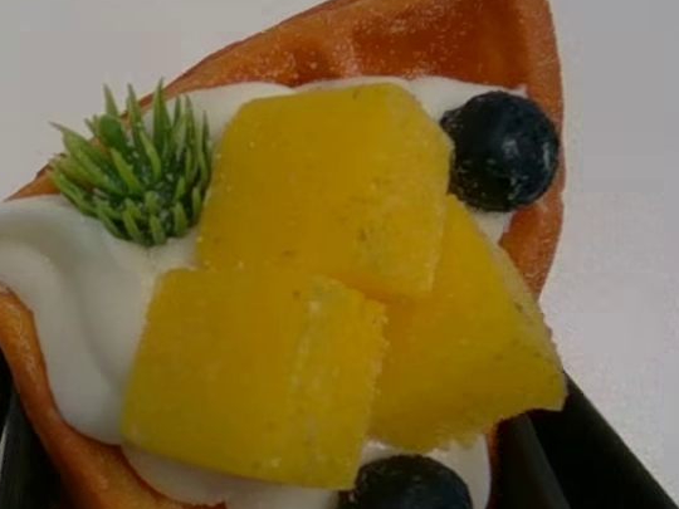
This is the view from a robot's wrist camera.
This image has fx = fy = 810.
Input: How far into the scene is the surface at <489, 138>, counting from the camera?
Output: approximately 3.6 inches
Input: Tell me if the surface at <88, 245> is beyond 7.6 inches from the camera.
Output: no
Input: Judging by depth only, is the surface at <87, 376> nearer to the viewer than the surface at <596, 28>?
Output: yes
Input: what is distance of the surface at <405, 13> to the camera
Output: approximately 4.3 inches
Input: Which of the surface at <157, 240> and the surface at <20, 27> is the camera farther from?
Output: the surface at <20, 27>
